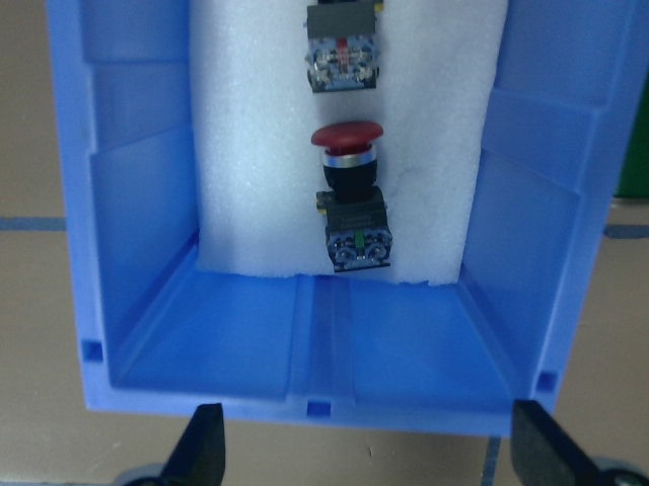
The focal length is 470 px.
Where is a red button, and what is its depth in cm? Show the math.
Location: (343, 139)
Opposite edges: (311, 138), (376, 138)
Apparent span = 376 - 311 = 65 px
Real span ≈ 3.4 cm
Depth = focal length * real span / apparent span = 470 * 3.4 / 65 = 24.6 cm
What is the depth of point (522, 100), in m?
0.220
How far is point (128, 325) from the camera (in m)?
0.215
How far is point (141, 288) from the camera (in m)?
0.226
